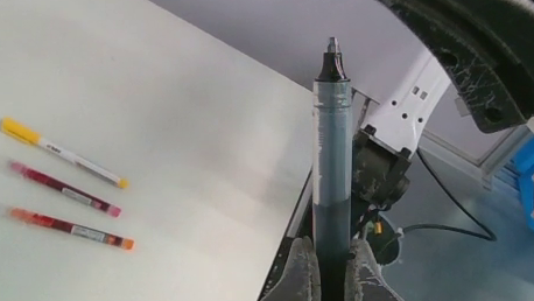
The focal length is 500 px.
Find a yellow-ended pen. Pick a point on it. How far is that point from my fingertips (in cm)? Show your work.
Where the fingertips would meet: pixel (336, 249), depth ≈ 14.9 cm
Yellow-ended pen: pixel (11, 126), depth ≈ 52.6 cm
Forward = object depth - fingertip depth = 52.6 - 14.9 = 37.7 cm
Right of the fingertips ≈ -34.9 cm
Down from the fingertips ≈ -8.5 cm
Straight-line distance = √(forward² + right² + down²) = √(37.7² + (-34.9)² + (-8.5)²) = 52.1 cm
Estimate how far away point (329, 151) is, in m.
0.119
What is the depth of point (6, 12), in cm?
63.7
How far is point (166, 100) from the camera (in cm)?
66.5
